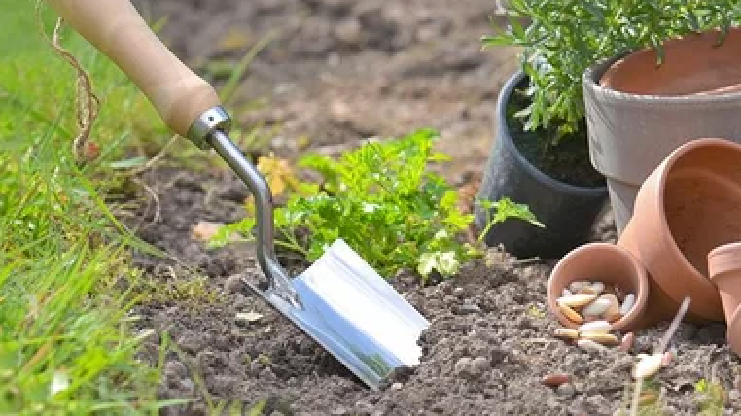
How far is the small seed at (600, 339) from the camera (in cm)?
246.9
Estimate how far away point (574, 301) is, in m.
2.54
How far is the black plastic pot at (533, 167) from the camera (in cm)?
289.3
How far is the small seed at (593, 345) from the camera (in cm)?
246.1
